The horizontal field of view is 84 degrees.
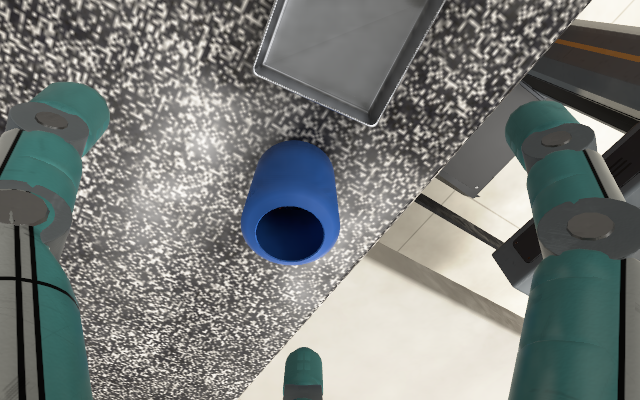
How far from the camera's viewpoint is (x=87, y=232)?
44.3 cm

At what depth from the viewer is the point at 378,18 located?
1.063ft

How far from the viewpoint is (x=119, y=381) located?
601 millimetres

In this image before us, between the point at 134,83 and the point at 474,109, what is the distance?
345 mm

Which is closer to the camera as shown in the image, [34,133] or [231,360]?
[34,133]

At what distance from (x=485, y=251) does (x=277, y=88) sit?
154.4 centimetres

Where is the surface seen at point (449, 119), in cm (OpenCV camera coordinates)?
(13.7, -8.5, 37.7)

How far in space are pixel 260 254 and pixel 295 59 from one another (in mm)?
188

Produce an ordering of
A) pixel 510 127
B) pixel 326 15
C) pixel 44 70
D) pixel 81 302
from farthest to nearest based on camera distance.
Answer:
pixel 81 302 > pixel 44 70 > pixel 326 15 > pixel 510 127

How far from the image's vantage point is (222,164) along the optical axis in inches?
15.71

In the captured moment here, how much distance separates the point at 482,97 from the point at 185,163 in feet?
1.06

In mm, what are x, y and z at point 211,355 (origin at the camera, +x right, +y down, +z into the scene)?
(-173, 248, 570)

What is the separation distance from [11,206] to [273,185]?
239 millimetres

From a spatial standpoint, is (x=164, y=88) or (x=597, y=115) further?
(x=597, y=115)

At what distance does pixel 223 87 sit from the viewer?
35.6 centimetres

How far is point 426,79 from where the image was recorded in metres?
0.35

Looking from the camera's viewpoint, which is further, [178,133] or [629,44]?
[629,44]

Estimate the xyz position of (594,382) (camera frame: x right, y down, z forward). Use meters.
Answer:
(0.037, 0.025, 0.048)

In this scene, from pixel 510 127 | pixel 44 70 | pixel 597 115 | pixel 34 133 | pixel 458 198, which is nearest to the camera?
pixel 34 133

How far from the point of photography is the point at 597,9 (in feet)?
3.71

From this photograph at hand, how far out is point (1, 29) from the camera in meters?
0.33

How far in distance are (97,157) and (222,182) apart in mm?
136

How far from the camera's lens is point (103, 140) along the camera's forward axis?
0.38 m
